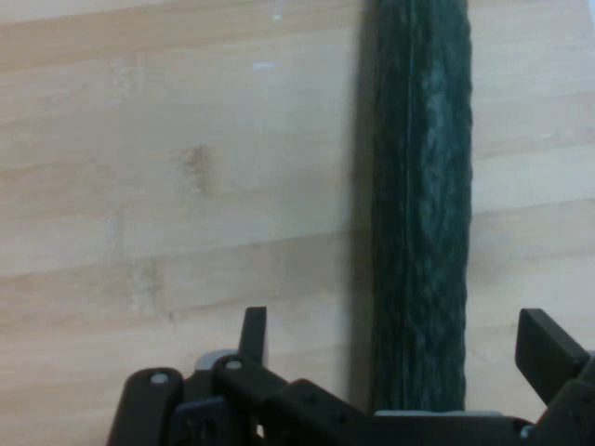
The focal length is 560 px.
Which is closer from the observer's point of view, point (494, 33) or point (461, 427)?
point (461, 427)

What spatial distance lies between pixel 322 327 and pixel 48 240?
0.413ft

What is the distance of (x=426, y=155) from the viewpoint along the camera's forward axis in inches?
8.20

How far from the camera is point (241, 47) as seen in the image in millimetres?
265

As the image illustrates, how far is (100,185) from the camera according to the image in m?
0.253

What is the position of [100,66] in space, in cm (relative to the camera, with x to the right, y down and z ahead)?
(-9.2, -7.3, 26.4)

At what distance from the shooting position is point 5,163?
0.839 ft

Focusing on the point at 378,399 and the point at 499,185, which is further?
the point at 499,185

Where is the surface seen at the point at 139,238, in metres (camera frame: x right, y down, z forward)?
(-0.070, 0.007, 0.249)

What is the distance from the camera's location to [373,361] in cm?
21.5

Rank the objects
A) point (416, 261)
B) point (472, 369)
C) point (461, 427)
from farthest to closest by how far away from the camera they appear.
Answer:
1. point (472, 369)
2. point (416, 261)
3. point (461, 427)

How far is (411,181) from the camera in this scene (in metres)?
0.209

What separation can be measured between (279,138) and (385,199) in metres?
0.064

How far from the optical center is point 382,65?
231 mm

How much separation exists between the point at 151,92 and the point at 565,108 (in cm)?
18.9

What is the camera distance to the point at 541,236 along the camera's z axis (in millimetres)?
247

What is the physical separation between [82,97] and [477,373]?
8.42 inches

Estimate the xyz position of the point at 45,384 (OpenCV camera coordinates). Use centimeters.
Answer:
(-10.6, 6.8, 23.8)

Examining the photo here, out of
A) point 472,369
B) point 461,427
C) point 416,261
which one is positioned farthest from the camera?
point 472,369

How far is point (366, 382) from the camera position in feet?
0.776

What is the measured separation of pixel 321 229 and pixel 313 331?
44 millimetres

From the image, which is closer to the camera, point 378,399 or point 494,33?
point 378,399

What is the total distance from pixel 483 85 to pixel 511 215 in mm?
61
